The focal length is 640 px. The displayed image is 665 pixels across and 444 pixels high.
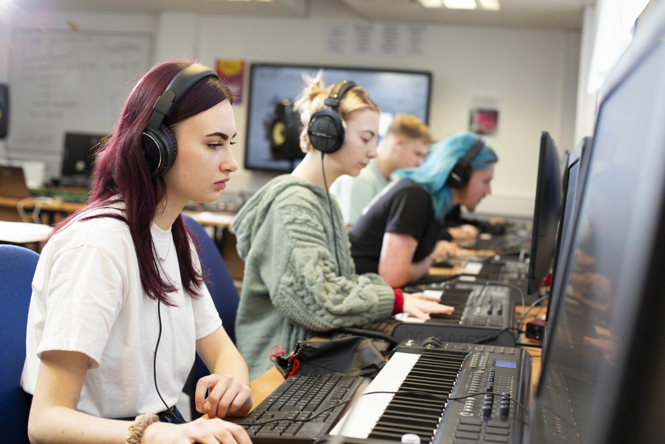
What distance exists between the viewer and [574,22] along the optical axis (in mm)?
4801

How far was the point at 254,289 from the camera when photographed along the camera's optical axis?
1.55 m

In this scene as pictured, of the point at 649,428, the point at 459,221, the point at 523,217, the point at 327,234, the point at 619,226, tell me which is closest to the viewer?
the point at 649,428

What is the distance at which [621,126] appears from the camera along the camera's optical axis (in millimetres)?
390

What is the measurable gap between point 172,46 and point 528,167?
3227 millimetres

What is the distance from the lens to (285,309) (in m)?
1.44

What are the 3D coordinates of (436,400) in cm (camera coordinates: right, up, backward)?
(13, -23, -83)

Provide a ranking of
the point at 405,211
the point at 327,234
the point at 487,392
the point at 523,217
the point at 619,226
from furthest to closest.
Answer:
the point at 523,217, the point at 405,211, the point at 327,234, the point at 487,392, the point at 619,226

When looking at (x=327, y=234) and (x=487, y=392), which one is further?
(x=327, y=234)

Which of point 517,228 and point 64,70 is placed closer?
point 517,228

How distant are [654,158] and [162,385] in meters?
0.90

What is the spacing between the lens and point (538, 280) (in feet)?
4.66

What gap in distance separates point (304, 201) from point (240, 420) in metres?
0.70

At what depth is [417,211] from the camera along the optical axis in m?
2.09

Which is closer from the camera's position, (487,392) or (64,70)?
(487,392)

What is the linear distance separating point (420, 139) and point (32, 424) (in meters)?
2.54

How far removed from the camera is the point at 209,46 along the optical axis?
18.7 ft

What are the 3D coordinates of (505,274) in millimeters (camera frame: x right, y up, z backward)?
(606, -184, -2254)

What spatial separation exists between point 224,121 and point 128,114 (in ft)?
0.49

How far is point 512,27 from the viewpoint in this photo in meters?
5.18

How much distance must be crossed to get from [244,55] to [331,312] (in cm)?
463

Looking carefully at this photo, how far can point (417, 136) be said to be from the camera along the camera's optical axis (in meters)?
3.12

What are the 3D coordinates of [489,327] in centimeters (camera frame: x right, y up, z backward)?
(32, -22, -132)
